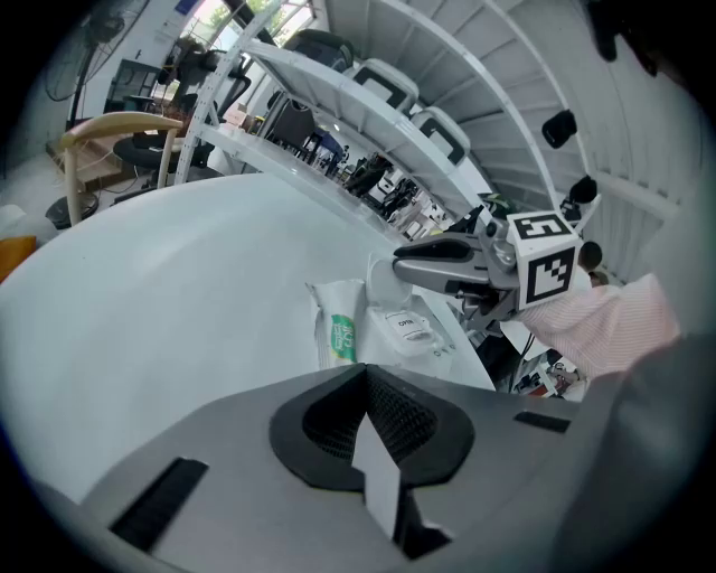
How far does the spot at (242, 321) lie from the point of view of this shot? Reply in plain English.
4.2 inches or so.
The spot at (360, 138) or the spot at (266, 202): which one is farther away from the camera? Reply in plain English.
The spot at (360, 138) is more distant.
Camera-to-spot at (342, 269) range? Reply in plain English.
I'd say 10.2 inches.
